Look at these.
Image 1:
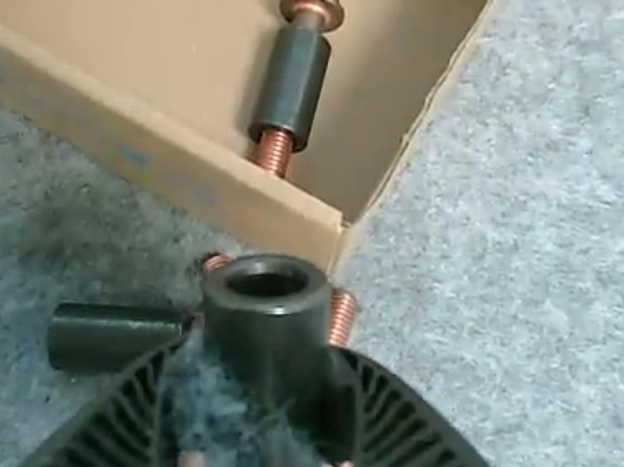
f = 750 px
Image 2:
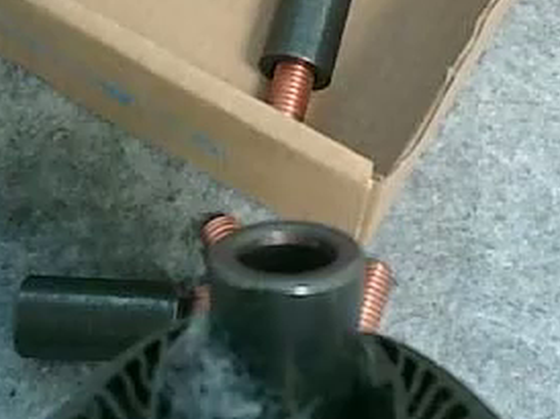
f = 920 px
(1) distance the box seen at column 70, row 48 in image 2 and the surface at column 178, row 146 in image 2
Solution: Roughly 3.4 cm.
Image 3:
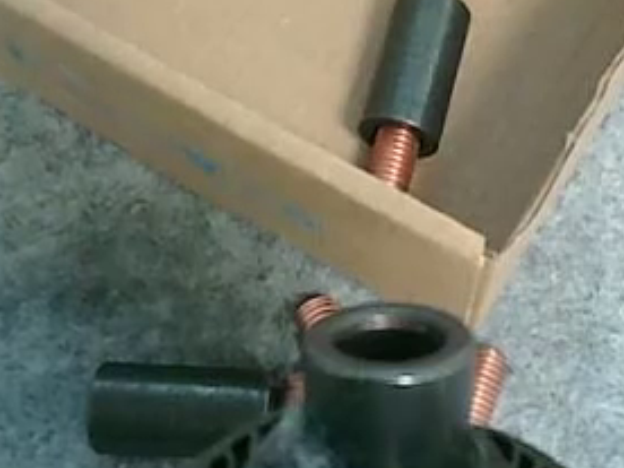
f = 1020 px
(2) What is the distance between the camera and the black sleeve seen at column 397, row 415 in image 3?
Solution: About 10.3 cm from the camera.
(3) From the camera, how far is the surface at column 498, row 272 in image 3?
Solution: Approximately 18.1 cm.
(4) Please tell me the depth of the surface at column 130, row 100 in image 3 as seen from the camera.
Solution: About 20.2 cm.
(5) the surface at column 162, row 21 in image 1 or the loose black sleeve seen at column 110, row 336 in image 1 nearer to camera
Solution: The loose black sleeve seen at column 110, row 336 in image 1 is the nearer one.
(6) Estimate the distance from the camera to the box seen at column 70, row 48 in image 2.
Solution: Its depth is about 19.5 cm.
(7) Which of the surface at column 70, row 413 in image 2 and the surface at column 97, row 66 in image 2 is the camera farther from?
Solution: The surface at column 97, row 66 in image 2 is further away.
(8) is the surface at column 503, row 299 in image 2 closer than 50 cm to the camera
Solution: Yep.
